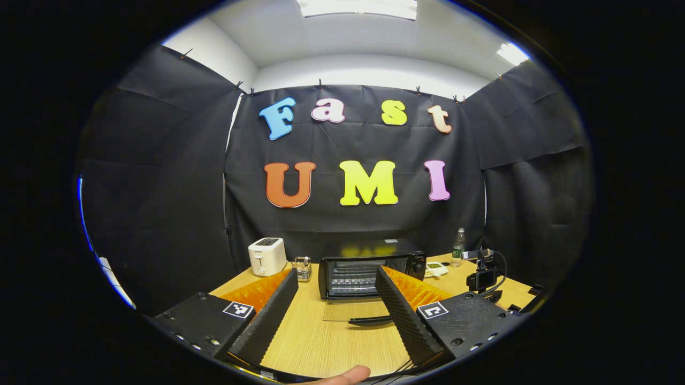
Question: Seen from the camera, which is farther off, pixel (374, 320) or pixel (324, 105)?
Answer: pixel (324, 105)

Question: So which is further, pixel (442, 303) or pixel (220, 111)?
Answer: pixel (220, 111)

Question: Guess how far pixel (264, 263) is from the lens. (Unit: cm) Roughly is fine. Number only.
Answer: 59

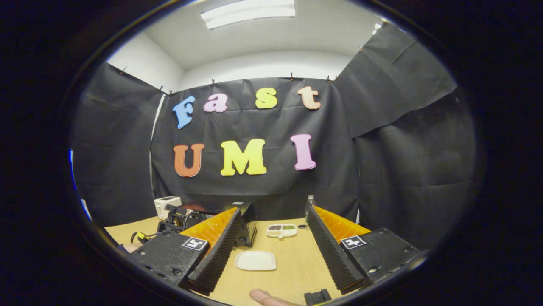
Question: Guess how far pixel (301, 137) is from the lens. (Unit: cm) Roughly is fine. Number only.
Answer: 104

